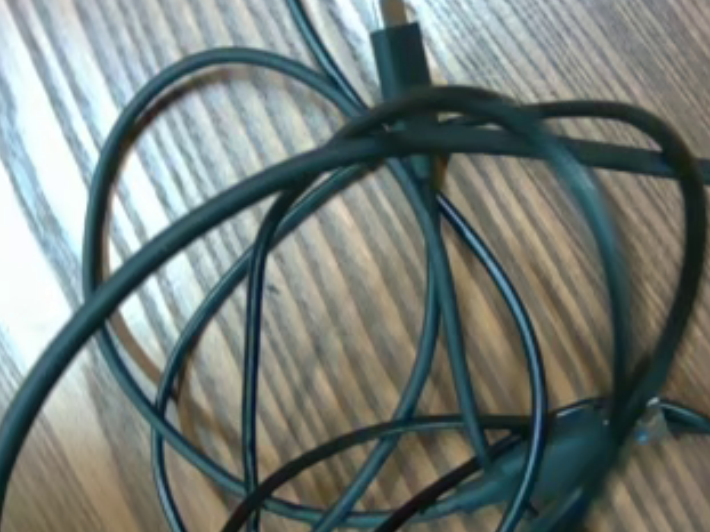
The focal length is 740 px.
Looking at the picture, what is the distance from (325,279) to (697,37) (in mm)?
105

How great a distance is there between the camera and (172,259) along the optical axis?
0.668 ft

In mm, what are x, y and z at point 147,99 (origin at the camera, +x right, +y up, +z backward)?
(-56, 45, -200)

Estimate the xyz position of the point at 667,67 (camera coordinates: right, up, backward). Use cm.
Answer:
(7.2, 4.6, -17.6)

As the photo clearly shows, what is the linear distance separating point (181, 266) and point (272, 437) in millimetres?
53

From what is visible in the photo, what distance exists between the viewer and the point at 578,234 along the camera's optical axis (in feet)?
0.592

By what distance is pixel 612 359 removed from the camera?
0.179 m

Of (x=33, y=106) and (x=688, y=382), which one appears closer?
(x=688, y=382)

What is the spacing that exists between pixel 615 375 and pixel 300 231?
0.283 feet

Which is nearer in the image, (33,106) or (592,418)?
(592,418)

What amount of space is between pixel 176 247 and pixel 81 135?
4.6 cm

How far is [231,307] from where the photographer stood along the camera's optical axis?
0.656 feet

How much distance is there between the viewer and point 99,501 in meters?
0.210

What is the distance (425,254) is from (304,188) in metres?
0.035

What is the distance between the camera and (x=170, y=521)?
203 mm

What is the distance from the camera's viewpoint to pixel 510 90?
184 mm

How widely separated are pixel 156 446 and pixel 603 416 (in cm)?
11.9

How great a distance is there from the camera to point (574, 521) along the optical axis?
18.0 centimetres

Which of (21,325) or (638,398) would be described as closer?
(638,398)

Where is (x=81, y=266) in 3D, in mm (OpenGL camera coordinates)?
(-79, 0, -210)

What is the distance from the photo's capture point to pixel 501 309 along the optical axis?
0.184m
